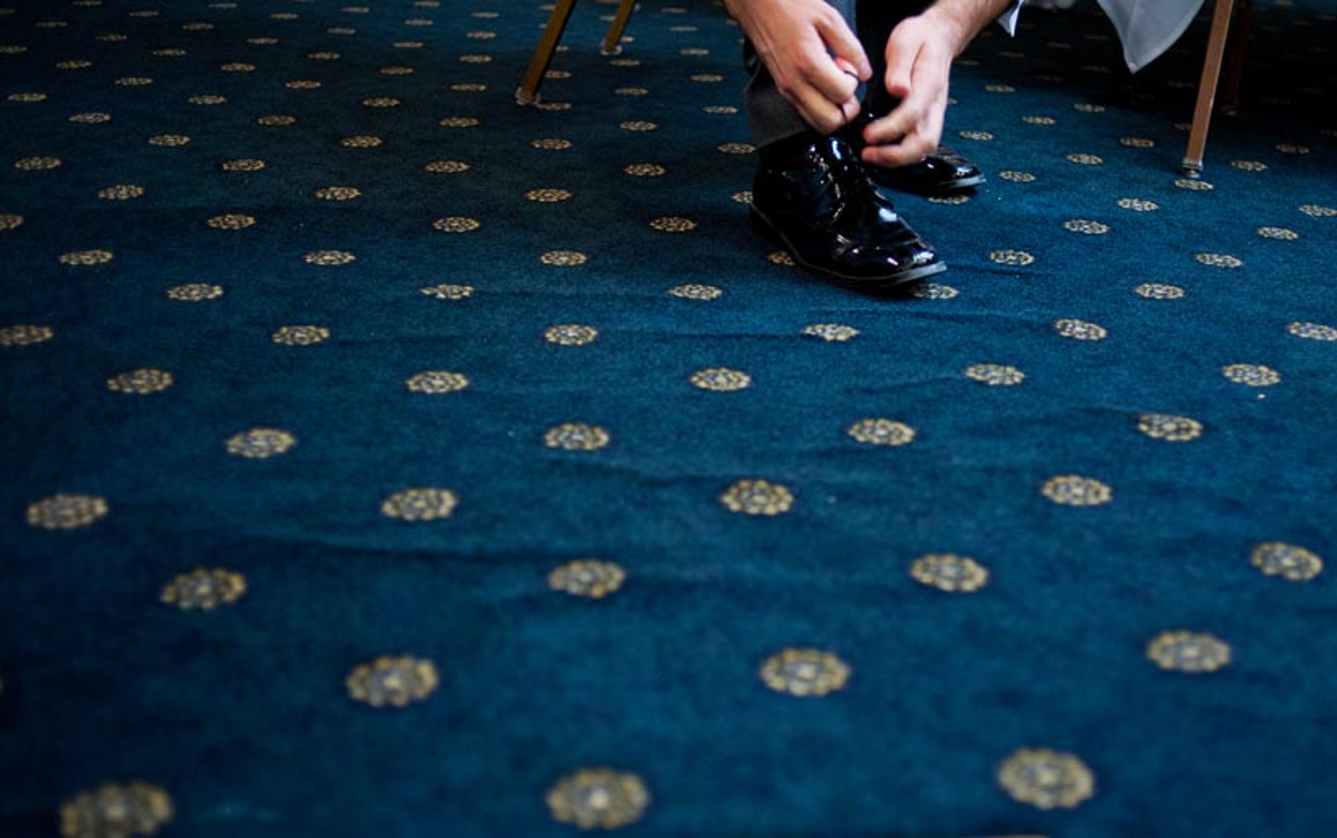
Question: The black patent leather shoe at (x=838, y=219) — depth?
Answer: Close to 226 centimeters.

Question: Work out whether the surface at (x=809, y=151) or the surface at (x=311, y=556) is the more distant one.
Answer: The surface at (x=809, y=151), by depth.

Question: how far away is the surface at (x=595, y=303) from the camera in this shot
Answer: That's 214 centimeters.

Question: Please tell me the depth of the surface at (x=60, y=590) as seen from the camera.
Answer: Estimated at 164 centimeters.

